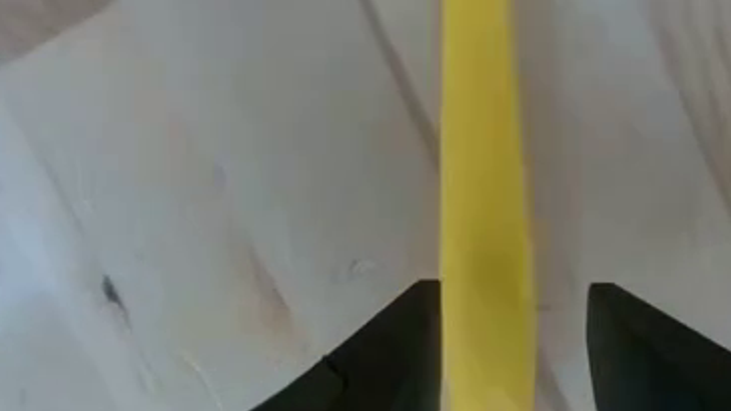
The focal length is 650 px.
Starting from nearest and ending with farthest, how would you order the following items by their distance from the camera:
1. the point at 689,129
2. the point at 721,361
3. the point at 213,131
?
the point at 721,361 → the point at 689,129 → the point at 213,131

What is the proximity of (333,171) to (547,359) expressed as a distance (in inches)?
2.26

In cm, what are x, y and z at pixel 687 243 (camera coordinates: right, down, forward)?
(6.2, 0.7, 11.8)

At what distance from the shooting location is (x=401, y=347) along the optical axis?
0.079 m

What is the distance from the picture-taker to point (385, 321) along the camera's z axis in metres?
0.087

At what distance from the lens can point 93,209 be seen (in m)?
0.143

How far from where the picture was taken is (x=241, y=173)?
134 mm

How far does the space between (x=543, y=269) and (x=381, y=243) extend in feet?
0.107

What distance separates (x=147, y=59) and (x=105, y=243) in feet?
0.131

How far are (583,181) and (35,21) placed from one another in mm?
110

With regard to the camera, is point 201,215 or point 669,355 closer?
point 669,355

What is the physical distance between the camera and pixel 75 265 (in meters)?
0.147

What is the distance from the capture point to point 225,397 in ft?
0.483

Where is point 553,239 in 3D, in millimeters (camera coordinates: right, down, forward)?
(37, 7, 123)

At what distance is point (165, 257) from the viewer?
0.142m

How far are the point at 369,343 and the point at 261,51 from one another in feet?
0.224

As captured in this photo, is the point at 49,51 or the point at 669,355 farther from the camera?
the point at 49,51

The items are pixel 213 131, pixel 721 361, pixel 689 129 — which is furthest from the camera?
pixel 213 131

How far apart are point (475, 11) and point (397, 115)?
0.95 inches

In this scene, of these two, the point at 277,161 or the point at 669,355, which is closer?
the point at 669,355

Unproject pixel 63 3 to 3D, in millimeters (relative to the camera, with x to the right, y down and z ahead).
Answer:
(-57, -39, 133)

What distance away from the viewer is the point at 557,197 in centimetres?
12.1

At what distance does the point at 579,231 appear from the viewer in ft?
0.399
